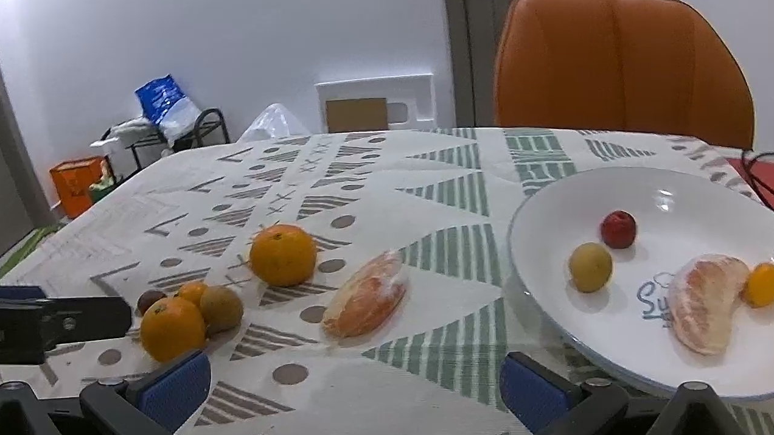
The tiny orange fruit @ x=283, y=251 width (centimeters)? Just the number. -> 4.2
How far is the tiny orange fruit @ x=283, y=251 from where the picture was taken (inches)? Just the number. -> 10.9
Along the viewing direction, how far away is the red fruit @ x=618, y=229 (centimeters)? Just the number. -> 25.0
